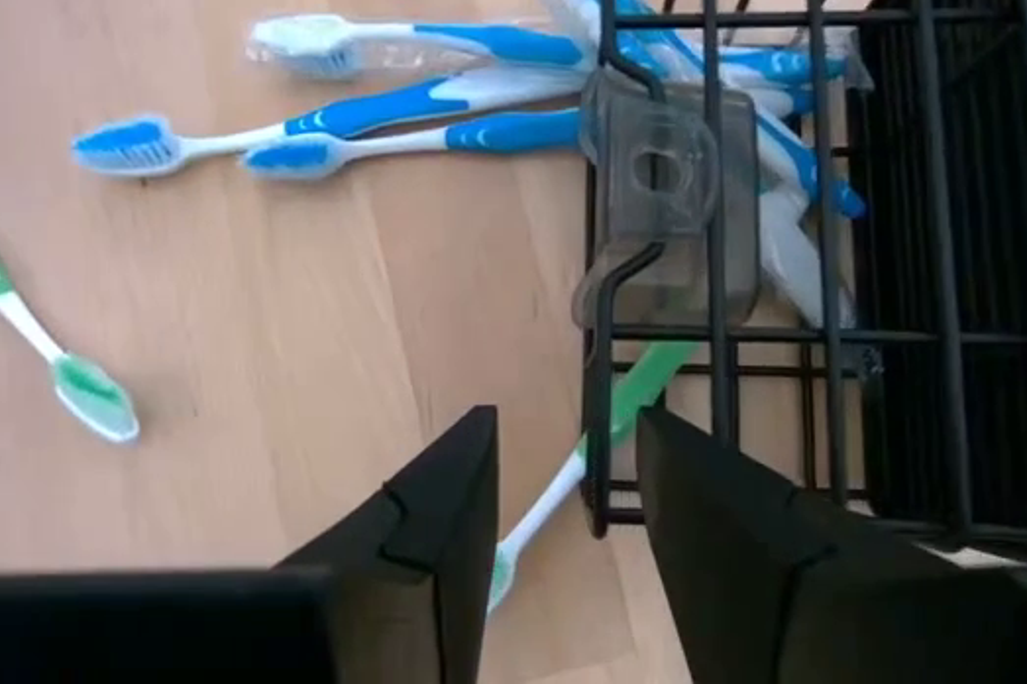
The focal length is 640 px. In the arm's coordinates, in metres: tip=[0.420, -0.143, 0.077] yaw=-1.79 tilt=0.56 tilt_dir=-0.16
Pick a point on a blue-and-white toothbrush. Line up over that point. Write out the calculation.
Blue-and-white toothbrush: at (307, 156)
Where the gripper would land: (560, 441)
Offset right in the image ≈ -0.081 m
Offset up in the image ≈ 0.089 m
Image right, in the arm's axes = (cos(yaw), sin(yaw)) = (cos(-1.79), sin(-1.79)) = (-0.217, -0.976)
Image up, in the arm's axes = (-sin(yaw), cos(yaw)) = (0.976, -0.217)
Move = offset right × image right + offset up × image up = -0.081 × (-0.217, -0.976) + 0.089 × (0.976, -0.217) = (0.104, 0.060) m
Goal = tip + move = (0.420, -0.143) + (0.104, 0.060) = (0.524, -0.083) m
Distance to move = √(0.104² + 0.060²) = 0.120 m
Lined up before the move (within 0.02 m)? 0.120 ≥ 0.02, so no
